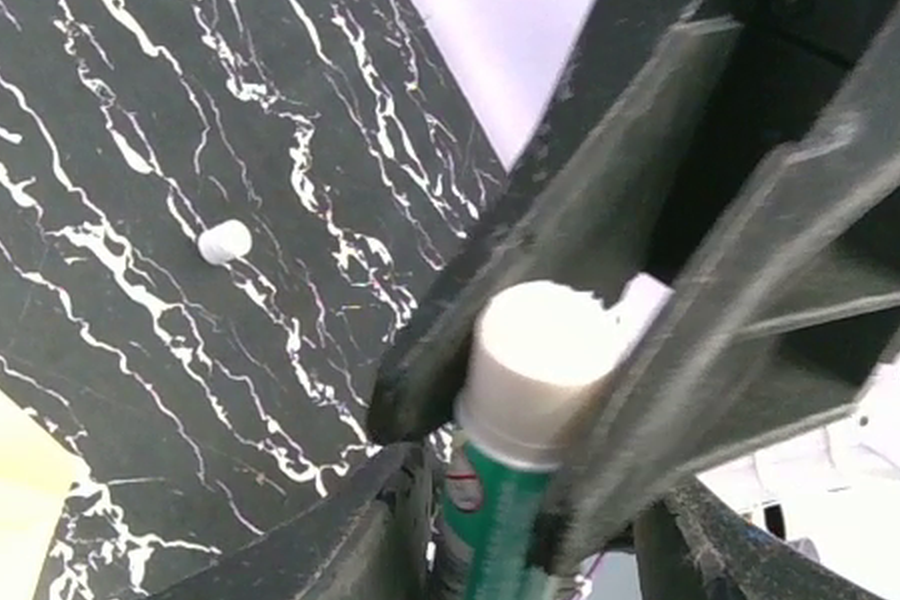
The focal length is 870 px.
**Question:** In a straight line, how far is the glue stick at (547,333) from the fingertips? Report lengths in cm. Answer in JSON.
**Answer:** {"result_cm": 5.1}

